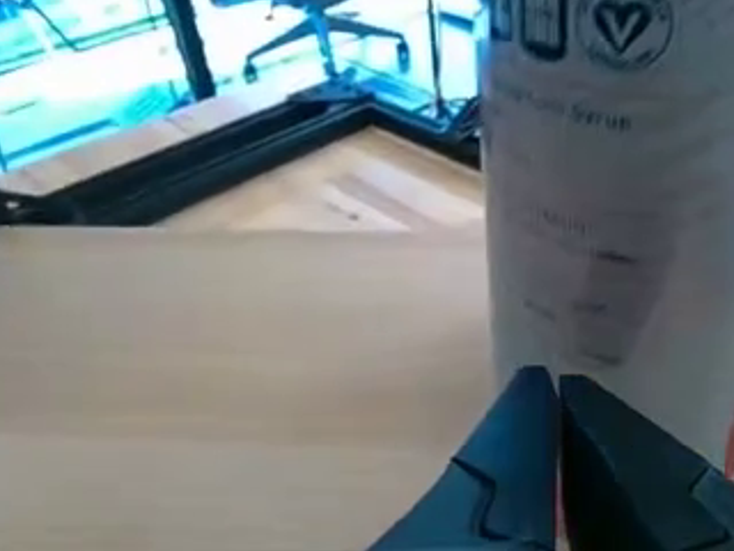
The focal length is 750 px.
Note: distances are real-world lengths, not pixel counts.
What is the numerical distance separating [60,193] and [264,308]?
16.93 inches

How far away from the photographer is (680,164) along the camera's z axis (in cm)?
8.6

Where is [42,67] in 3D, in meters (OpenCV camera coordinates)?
(-1.331, -0.870, 3.376)

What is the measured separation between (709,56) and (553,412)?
0.147 feet

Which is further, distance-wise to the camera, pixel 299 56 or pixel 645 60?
pixel 299 56

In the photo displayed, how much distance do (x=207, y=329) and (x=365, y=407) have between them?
0.068 m

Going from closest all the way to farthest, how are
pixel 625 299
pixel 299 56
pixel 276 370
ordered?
1. pixel 625 299
2. pixel 276 370
3. pixel 299 56

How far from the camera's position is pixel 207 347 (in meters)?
0.254

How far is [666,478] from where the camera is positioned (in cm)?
6.8

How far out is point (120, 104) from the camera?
298.2 cm

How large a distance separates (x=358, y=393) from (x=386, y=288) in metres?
0.051

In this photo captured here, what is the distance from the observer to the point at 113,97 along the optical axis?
305.3 cm

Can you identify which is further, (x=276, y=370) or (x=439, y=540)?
(x=276, y=370)

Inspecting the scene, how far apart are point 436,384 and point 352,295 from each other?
55 millimetres

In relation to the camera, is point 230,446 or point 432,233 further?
point 432,233

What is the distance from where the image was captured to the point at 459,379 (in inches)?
8.90

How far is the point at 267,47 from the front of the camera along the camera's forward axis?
315.7 cm

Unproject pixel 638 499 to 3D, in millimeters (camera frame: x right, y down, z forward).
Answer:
(25, 20, 65)

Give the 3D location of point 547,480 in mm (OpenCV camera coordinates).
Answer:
(17, 20, 69)

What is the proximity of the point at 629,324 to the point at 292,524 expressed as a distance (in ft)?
0.396

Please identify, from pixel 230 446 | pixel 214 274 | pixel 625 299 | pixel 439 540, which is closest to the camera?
pixel 439 540

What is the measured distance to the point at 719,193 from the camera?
87mm

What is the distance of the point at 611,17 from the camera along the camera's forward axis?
0.079m
